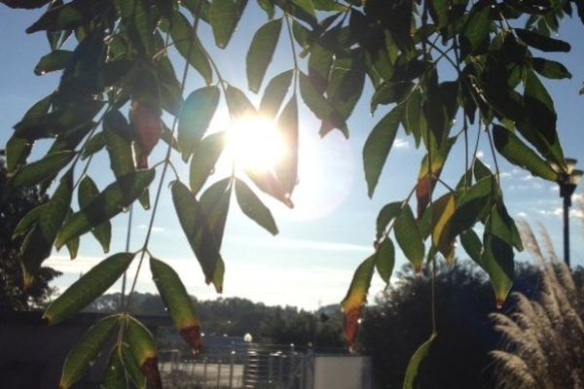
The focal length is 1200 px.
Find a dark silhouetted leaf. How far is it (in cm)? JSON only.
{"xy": [196, 229], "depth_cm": 80.0}
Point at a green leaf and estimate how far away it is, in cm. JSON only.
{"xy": [498, 254], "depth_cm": 97.2}
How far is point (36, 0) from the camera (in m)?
0.935
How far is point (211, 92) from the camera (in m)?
0.873
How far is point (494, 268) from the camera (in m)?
0.993
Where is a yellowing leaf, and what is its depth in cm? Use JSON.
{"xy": [177, 302], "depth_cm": 84.3}
